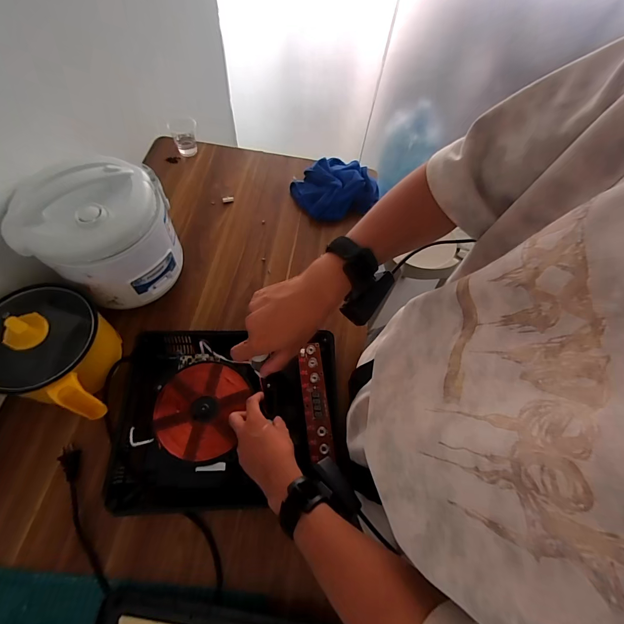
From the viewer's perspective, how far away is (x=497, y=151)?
0.30m

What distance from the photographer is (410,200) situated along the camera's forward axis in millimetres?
363

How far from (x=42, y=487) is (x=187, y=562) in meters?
0.29

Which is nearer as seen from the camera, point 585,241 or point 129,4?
point 585,241

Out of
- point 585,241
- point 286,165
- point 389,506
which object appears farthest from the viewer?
point 286,165

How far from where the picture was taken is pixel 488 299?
27.1cm

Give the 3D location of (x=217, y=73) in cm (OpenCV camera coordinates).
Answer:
(-41.7, -104.1, 140.5)

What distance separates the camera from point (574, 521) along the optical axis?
175 millimetres

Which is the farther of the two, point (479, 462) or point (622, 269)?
point (479, 462)

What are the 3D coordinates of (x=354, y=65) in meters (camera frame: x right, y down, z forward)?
(0.154, -0.917, 1.211)

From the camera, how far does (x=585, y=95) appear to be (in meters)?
0.24

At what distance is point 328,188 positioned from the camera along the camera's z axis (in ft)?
2.53

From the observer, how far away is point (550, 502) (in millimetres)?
184

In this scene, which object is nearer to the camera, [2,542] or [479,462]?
[479,462]

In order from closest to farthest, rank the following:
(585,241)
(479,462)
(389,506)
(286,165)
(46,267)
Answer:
(585,241)
(479,462)
(389,506)
(46,267)
(286,165)

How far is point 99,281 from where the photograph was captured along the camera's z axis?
1.720 ft

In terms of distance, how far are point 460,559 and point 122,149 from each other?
179.7 cm

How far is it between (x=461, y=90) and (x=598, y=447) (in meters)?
1.68

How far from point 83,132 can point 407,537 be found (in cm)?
175.0

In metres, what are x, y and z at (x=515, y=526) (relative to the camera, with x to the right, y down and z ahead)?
(0.123, 0.130, 0.206)

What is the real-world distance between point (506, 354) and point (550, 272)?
0.213 feet

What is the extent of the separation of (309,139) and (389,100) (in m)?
0.38

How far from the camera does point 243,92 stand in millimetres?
1512
